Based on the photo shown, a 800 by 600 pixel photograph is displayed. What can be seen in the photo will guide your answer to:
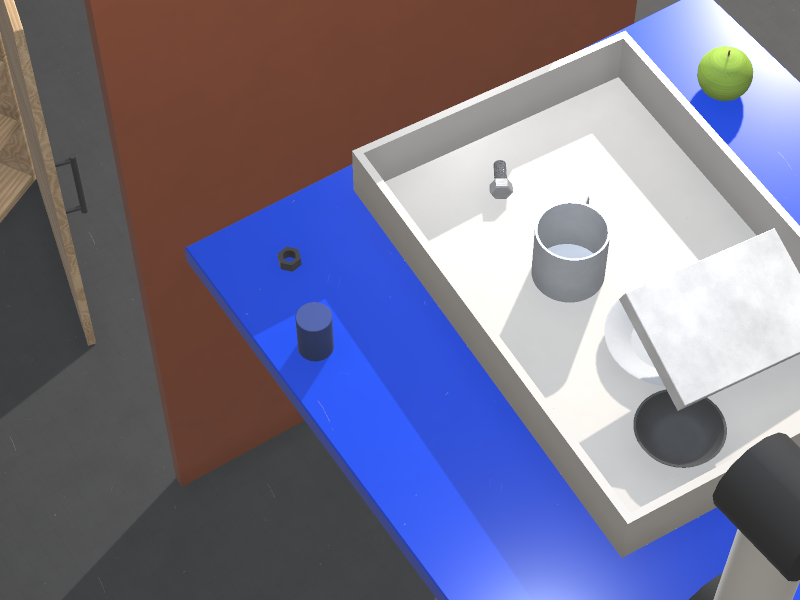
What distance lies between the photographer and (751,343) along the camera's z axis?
221.0 centimetres

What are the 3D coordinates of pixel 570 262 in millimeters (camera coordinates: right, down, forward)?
(198, -44, 2249)

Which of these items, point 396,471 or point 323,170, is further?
point 323,170

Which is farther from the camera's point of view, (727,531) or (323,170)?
(323,170)

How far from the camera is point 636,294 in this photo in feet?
7.200

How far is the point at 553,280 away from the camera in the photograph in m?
2.286

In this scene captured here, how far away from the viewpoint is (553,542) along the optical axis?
2125mm

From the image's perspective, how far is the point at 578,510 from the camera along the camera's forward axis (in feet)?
7.048

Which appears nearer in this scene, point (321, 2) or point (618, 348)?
point (618, 348)

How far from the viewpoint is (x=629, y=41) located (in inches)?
97.03

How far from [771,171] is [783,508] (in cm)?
88.9

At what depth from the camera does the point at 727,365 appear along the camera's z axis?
7.198ft

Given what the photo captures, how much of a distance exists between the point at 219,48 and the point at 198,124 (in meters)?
0.121

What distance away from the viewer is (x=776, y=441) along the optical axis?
5.442 ft

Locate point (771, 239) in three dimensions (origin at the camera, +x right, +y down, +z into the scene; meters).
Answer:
(0.433, -0.071, 2.260)

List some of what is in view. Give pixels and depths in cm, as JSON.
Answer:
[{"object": "cylinder", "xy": [314, 331], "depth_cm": 221.9}, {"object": "bolt", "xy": [500, 181], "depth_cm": 239.1}]

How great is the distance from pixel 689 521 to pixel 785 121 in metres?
0.611

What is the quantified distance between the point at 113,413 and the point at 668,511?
128.7cm
